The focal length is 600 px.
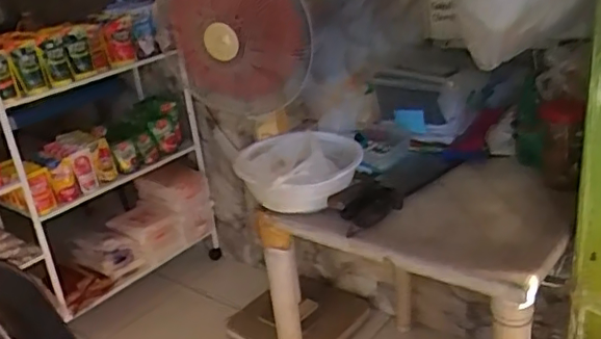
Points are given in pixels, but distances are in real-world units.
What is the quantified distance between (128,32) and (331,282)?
1036 mm

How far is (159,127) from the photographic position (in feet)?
6.818

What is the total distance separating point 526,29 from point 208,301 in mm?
1486

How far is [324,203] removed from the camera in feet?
3.797

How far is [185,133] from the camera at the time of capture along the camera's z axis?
2174 mm

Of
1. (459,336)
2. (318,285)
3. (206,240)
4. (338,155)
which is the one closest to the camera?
(338,155)

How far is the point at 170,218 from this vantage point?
219.9cm

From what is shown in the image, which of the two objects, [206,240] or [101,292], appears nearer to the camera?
[101,292]

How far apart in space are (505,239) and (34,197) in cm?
135.5

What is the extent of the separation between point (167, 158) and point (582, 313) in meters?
1.504

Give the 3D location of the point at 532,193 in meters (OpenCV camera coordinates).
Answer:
(0.451, 0.047, 1.171)

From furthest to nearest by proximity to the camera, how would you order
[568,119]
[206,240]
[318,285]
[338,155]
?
[206,240] > [318,285] > [338,155] > [568,119]

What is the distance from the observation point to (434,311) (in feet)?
5.839

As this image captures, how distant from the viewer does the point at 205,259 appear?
7.566 ft

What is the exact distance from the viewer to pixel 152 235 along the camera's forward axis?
84.33 inches

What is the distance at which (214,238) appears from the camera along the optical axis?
2262 mm

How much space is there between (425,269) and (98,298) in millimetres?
1366

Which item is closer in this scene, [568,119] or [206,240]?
[568,119]

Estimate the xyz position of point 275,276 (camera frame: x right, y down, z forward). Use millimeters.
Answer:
(-57, 237, 1342)

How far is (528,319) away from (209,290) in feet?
4.530

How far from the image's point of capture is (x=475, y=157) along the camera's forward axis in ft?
4.490

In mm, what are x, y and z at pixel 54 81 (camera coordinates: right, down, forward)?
(-711, -254, 1745)

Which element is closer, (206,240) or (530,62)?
(530,62)
